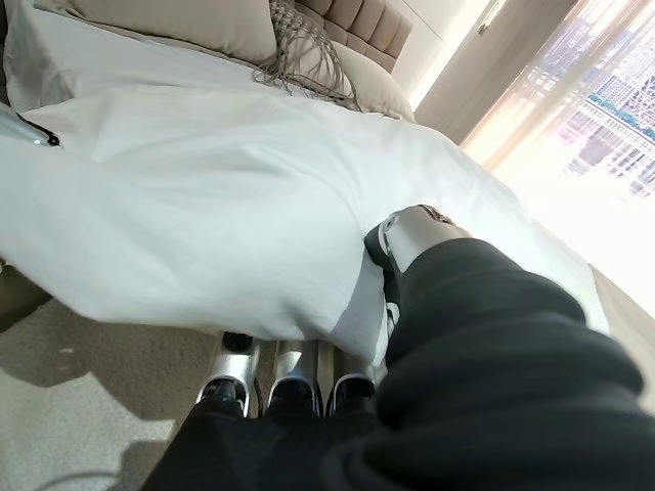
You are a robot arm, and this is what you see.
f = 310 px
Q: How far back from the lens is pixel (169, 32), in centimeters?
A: 80 centimeters
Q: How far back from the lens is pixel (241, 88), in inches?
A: 32 inches
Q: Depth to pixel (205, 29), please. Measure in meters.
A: 0.86 meters
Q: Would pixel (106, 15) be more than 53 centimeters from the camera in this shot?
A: yes
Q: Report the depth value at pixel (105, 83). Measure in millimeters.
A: 535 millimeters
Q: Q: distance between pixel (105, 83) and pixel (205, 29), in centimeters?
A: 46 centimeters
